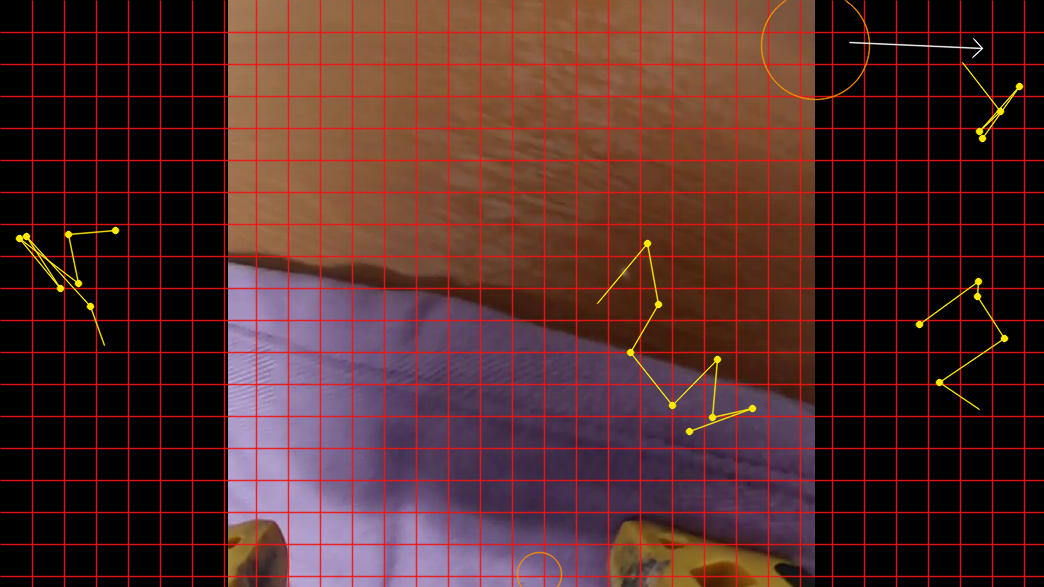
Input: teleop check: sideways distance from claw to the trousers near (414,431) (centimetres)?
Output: Left by 1.3 centimetres
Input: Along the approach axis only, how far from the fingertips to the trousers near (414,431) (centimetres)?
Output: 2.4 centimetres
